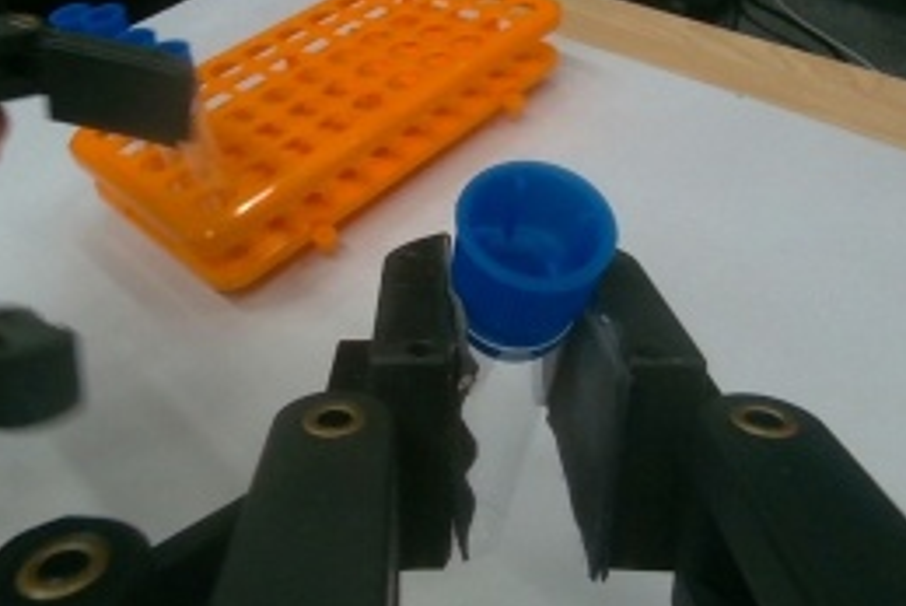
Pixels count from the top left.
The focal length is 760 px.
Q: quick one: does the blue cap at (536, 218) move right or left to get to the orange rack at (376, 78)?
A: left
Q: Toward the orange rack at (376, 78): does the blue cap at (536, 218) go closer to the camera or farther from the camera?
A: farther
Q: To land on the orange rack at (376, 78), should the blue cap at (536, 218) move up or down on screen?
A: up
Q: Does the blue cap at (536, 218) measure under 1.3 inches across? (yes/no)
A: yes
